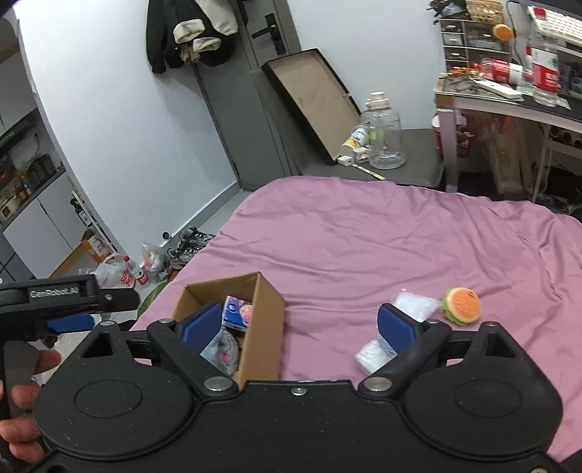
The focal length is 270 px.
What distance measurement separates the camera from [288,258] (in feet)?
1.73

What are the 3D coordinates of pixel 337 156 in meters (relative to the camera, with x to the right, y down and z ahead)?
(0.126, -0.275, 0.861)

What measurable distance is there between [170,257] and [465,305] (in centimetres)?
132.0

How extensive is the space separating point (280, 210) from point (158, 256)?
0.94 metres

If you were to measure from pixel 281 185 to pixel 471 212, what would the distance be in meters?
0.49

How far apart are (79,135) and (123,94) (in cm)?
31.5

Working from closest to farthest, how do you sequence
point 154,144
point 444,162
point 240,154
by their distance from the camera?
point 444,162
point 154,144
point 240,154

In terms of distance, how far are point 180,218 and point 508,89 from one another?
1.63 metres

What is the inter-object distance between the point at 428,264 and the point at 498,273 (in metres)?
0.13

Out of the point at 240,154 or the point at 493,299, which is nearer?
the point at 493,299

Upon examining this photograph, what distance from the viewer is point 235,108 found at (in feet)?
4.54

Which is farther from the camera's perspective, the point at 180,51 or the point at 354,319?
the point at 180,51

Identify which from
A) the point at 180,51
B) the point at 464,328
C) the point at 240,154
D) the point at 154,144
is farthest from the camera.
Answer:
the point at 240,154

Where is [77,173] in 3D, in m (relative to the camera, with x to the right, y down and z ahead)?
(-1.065, -0.322, 0.955)

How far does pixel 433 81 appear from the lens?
769mm

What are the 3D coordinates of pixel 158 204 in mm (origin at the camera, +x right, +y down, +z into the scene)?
(-792, -201, 1378)

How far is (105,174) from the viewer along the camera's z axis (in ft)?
3.56

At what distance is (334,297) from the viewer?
1.401 feet

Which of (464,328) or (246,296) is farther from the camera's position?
(246,296)

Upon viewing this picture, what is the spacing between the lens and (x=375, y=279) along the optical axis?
0.43m

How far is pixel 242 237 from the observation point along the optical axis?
62.5cm

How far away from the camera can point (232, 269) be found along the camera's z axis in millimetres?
552

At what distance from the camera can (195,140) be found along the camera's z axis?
1483mm
